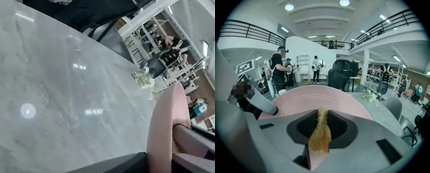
What distance is the spot at pixel column 209, row 113 from the camera at?
A. 374.3 cm
B. 855.9 cm
C. 1294.2 cm
D. 566.0 cm
A

delta depth the spot at pixel column 115, row 56 vs the spot at pixel column 96, row 140?
A. 39.8 cm
B. 22.8 cm
C. 121.0 cm
D. 69.4 cm
A

Depth of the spot at pixel column 187, row 1 from the viewer?
A. 300.7 cm
B. 140.4 cm
A

In this picture, how far from the camera is the spot at pixel column 117, row 62?
A. 71.2 cm
B. 154.8 cm
A

Depth order question: does the spot at pixel column 185, row 124 come after the spot at pixel column 48, row 34 going away from the camera?
A. No
B. Yes
A

